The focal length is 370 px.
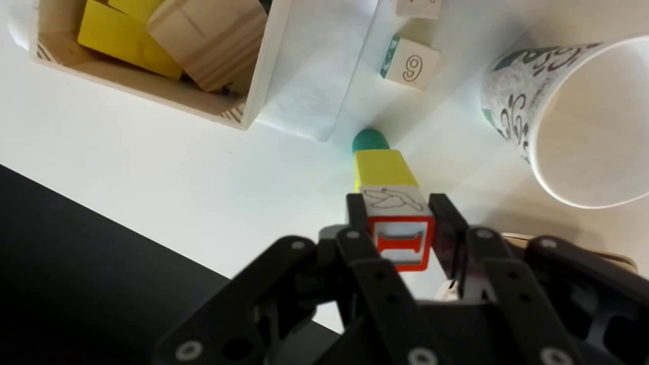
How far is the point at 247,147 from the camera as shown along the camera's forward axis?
30.7 centimetres

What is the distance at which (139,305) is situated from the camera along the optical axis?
2.287ft

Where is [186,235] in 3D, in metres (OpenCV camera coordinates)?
(-0.129, 0.048, 0.343)

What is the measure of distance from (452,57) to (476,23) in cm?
2.7

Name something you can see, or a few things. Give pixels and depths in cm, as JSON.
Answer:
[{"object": "cube", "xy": [400, 244], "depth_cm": 16.1}, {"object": "yellow block", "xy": [385, 170], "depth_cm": 20.6}, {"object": "paper cup", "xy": [506, 101], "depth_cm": 22.8}]

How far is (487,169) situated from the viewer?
12.39 inches

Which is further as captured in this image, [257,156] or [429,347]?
[257,156]

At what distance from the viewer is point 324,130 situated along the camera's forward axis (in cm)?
30.0

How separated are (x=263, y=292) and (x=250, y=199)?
23.6 cm

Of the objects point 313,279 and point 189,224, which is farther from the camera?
point 189,224

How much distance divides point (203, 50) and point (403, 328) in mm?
235

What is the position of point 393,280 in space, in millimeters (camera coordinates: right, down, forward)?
(17, 25, 95)

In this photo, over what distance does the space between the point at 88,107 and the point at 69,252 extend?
477mm

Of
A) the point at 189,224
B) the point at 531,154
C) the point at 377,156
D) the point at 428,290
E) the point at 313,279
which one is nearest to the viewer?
the point at 313,279

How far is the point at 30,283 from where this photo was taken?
676mm

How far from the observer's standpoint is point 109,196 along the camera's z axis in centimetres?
32.6

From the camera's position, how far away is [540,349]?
0.232 feet

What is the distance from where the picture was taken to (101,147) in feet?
1.009
